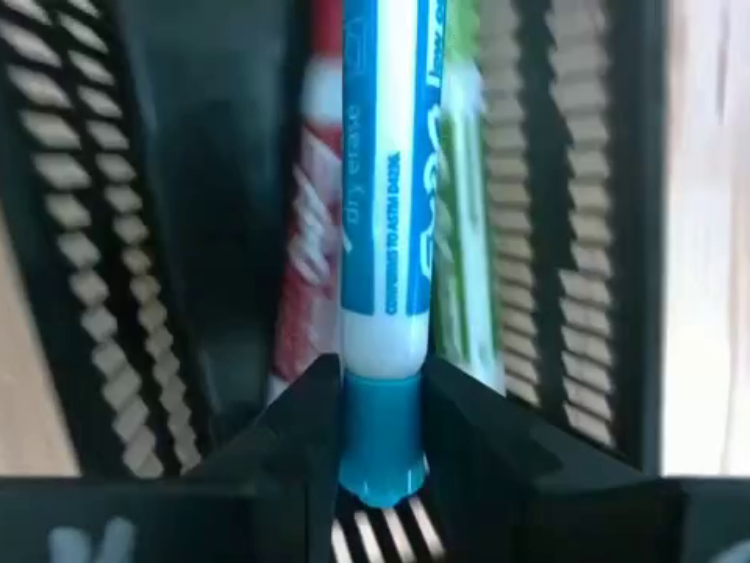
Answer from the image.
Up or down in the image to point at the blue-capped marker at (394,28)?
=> up
